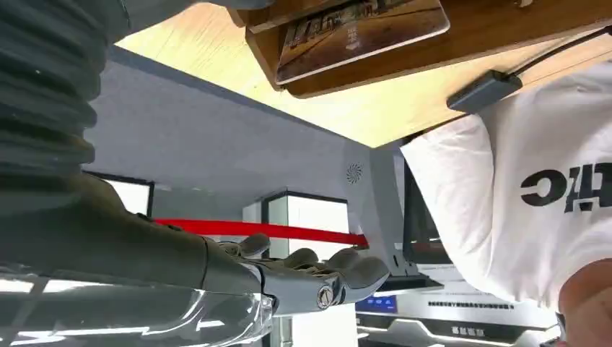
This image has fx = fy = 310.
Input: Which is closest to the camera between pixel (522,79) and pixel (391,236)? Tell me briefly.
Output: Pixel (522,79) is the nearer one.
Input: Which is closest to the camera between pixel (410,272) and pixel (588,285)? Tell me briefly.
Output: Pixel (588,285) is the nearer one.
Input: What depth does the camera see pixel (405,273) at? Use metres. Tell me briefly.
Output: About 1.25 m from the camera.
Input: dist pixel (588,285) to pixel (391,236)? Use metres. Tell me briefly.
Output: 0.78 m or so.
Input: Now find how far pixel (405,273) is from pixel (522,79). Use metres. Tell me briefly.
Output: About 1.01 m, straight-line.
